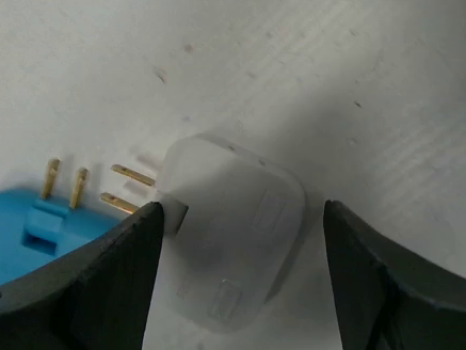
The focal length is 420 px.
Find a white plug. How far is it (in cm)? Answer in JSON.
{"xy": [234, 206], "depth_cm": 15.7}
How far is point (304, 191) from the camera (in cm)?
16.2
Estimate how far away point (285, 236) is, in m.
0.158
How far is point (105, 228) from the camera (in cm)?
16.1
